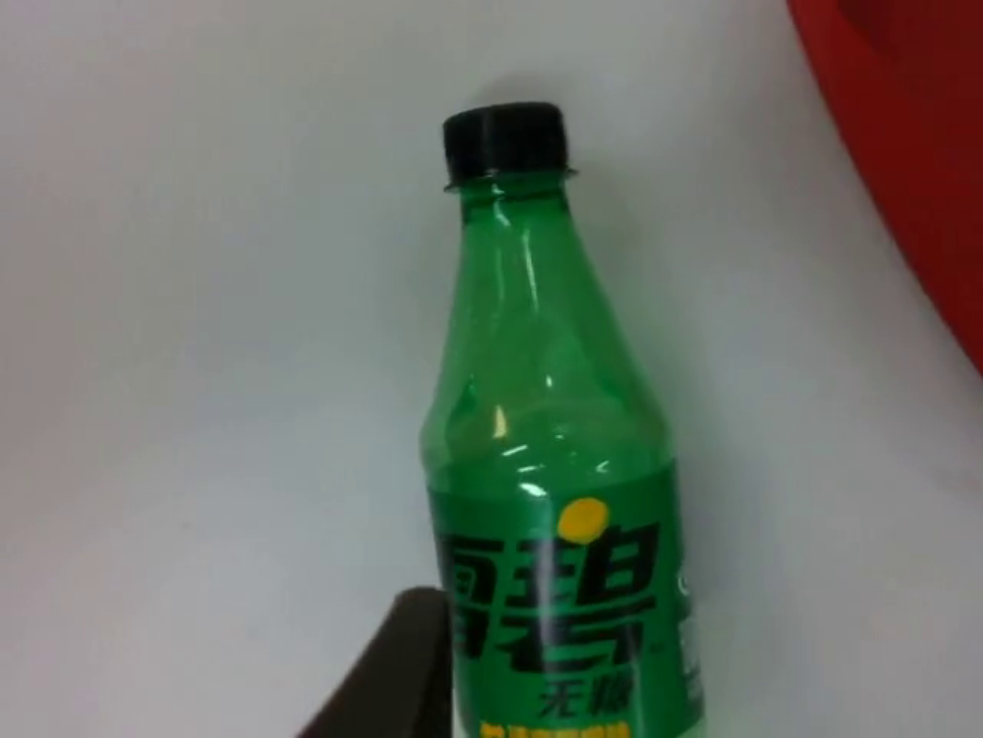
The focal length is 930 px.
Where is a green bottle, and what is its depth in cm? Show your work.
Position in the image: (547, 449)
Edge pixels: (422, 442), (661, 413)
Size in the image = sqrt((661 - 422)^2 + (442 - 413)^2) = 241 px
Actual size ≈ 5.8 cm
Depth = focal length * actual size / size in the image = 930 * 5.8 / 241 = 22.4 cm
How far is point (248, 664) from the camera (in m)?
0.263
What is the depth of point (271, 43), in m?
0.246
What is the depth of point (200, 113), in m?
0.248
